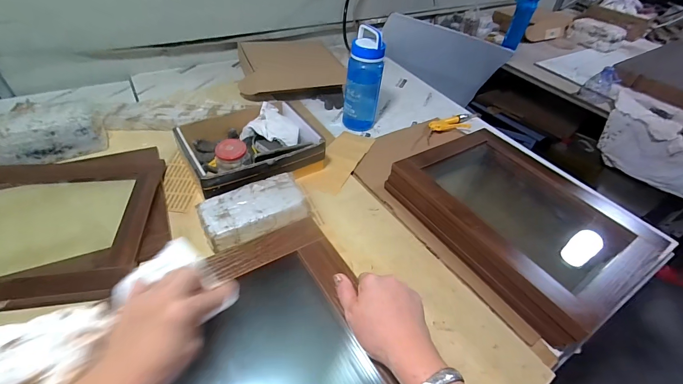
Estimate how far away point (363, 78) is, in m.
0.916
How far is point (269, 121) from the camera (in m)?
0.837
